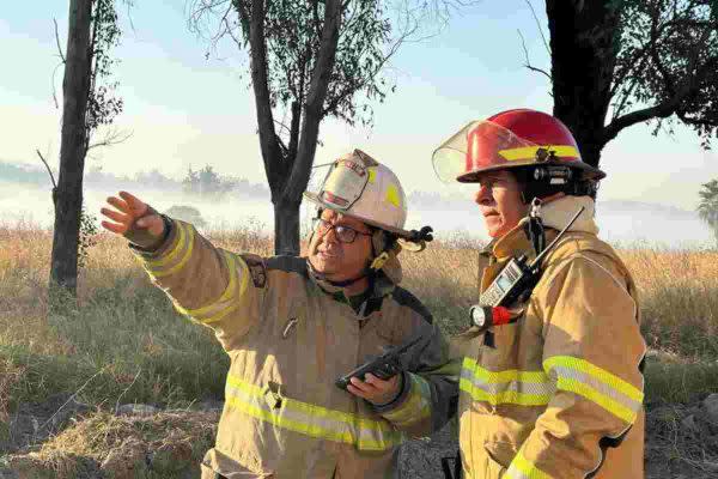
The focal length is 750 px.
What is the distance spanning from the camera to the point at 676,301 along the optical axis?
9.19 meters

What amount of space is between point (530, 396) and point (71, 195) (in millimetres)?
8810

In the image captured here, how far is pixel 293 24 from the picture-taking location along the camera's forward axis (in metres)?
10.0

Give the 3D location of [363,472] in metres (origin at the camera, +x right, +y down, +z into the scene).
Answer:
(0.02, 0.86, 2.75)

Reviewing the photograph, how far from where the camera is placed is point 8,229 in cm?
1630

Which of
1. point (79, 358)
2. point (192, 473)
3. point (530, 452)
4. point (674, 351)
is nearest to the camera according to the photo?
point (530, 452)

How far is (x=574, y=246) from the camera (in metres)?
2.06

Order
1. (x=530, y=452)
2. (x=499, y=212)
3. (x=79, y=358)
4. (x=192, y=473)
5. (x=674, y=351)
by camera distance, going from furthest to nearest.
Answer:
(x=674, y=351) > (x=79, y=358) > (x=192, y=473) > (x=499, y=212) > (x=530, y=452)

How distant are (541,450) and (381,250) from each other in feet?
4.31

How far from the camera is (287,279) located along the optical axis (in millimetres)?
2855

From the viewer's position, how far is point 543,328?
2031mm

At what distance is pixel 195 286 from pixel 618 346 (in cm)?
141

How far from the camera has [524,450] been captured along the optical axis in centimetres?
194

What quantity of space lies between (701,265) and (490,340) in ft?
36.3

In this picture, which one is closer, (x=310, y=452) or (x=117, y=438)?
(x=310, y=452)

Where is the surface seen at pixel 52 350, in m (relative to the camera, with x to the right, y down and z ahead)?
(-2.63, 0.95, 6.40)

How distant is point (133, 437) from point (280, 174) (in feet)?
14.7

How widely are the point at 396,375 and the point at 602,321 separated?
36.3 inches

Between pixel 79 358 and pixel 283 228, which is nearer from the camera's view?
pixel 79 358

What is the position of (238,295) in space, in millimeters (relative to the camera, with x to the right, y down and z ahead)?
(-432, 200, 2680)

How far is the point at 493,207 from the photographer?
7.90 ft

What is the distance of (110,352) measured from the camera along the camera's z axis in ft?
21.0

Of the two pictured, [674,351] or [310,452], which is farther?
[674,351]
